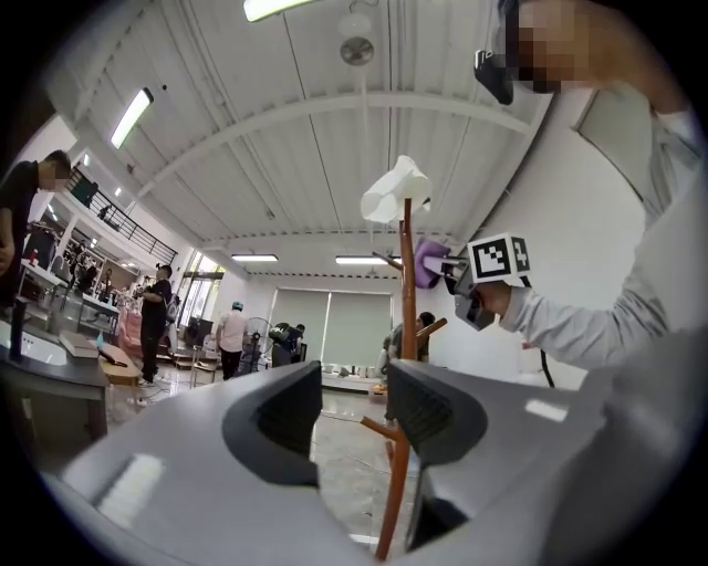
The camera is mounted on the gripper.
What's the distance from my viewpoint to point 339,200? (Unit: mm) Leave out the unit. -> 2064
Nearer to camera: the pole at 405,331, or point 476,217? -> pole at 405,331
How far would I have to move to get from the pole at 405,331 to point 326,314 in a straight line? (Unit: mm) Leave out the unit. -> 3957
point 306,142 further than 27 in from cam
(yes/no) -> yes
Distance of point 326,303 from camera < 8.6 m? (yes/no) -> yes
